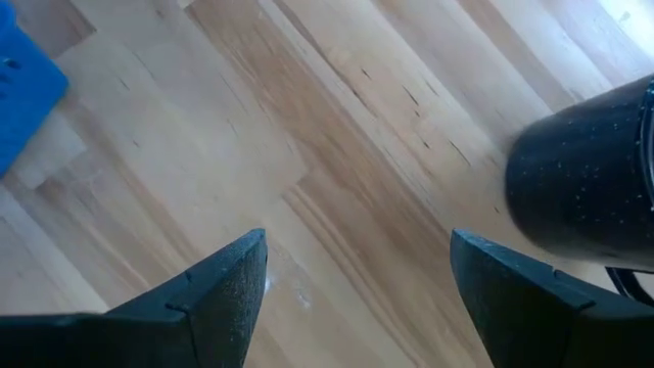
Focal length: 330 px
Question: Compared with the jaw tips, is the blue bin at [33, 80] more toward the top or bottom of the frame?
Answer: top

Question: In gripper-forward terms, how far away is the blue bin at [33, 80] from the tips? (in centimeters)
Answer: 7.0

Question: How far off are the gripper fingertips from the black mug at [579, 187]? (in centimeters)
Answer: 10.4

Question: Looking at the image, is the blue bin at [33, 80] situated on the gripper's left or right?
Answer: left

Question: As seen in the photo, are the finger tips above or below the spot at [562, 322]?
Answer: above

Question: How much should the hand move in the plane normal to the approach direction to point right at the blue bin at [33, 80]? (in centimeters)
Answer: 15.5 to the left, 4.8 up

